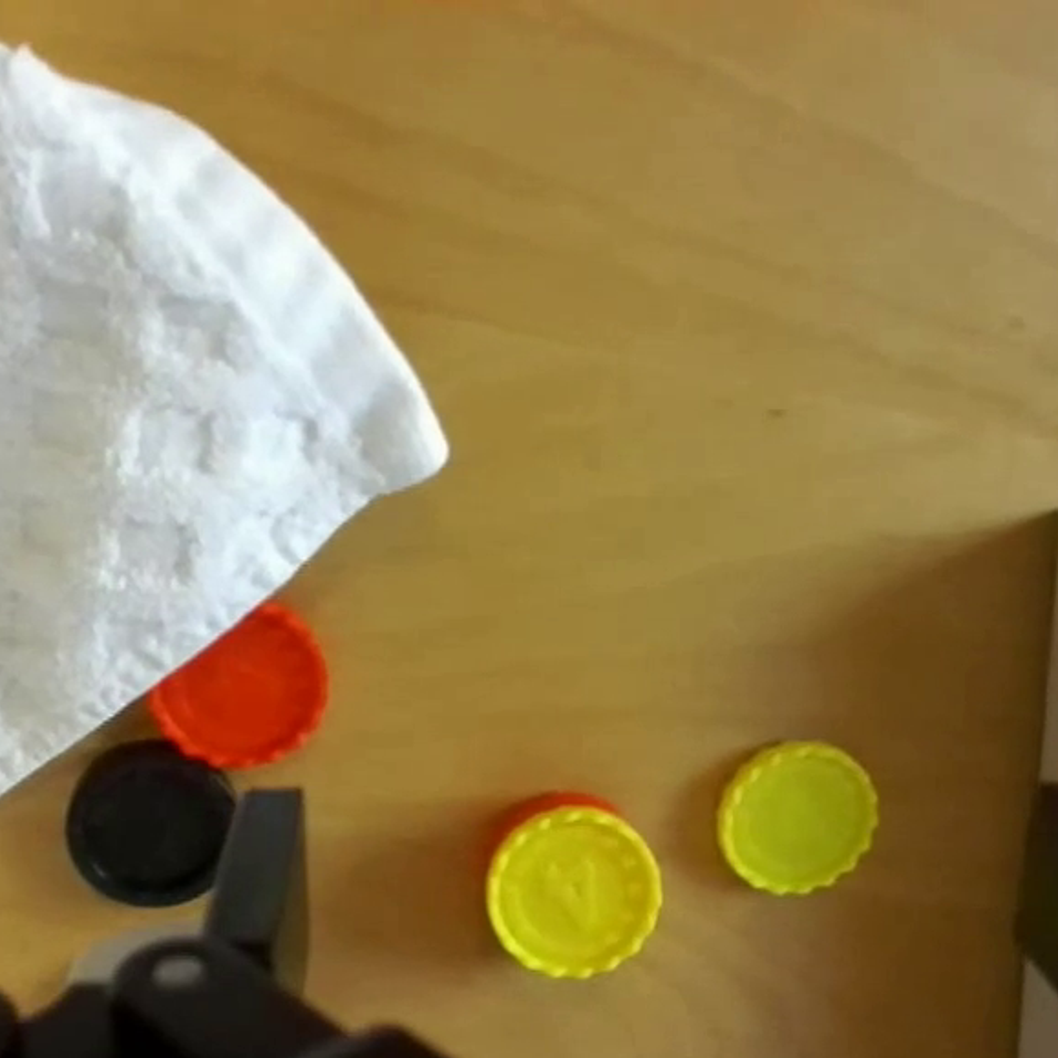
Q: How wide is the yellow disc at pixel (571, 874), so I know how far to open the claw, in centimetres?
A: ~3.2 centimetres.
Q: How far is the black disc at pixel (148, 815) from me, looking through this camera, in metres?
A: ~0.244 metres.
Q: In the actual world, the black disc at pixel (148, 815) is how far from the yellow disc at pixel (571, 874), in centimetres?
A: ~7.8 centimetres.
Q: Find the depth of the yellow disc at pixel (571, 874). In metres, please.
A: ~0.248 metres.
